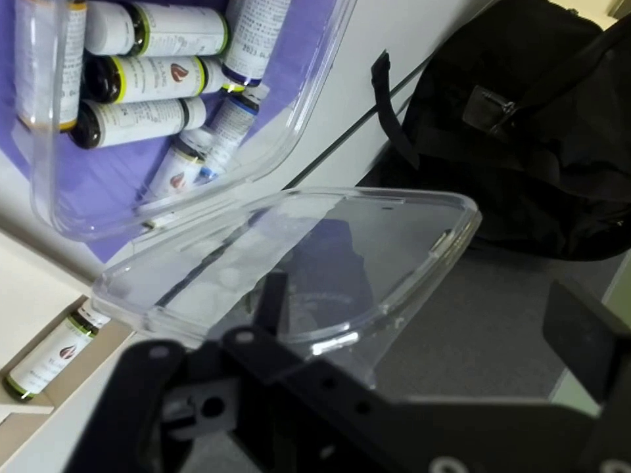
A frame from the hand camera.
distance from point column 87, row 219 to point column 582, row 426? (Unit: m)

My estimate is 0.30 metres.

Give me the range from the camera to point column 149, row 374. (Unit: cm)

About 10 centimetres from the camera.

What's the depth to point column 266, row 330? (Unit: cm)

It's 12 centimetres away.

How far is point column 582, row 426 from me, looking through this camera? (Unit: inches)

Depth: 3 inches.

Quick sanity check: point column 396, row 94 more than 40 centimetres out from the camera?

yes

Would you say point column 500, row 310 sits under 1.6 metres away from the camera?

yes

